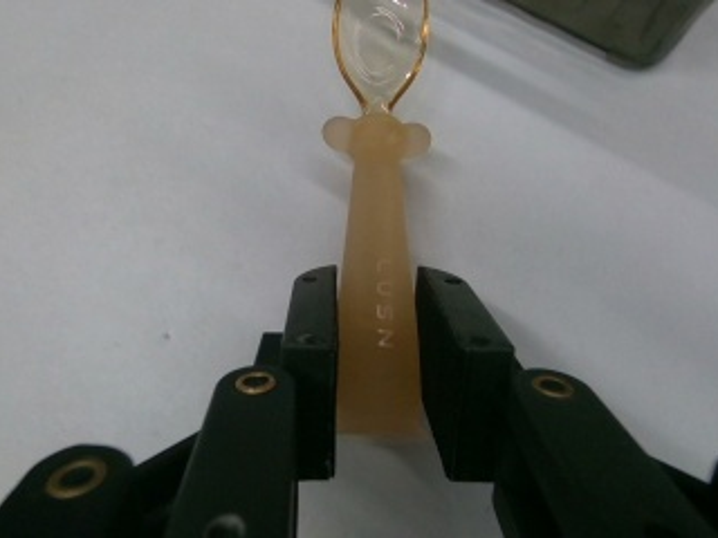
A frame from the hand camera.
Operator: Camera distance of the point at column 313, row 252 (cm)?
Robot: 12.6 cm
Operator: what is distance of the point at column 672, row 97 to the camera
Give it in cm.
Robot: 14.8 cm
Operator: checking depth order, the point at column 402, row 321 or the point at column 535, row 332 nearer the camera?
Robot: The point at column 402, row 321
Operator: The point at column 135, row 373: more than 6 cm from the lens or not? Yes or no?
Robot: Yes
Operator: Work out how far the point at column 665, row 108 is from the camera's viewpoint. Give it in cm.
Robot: 14.7 cm
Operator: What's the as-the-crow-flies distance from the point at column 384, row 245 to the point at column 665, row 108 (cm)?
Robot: 10.7 cm
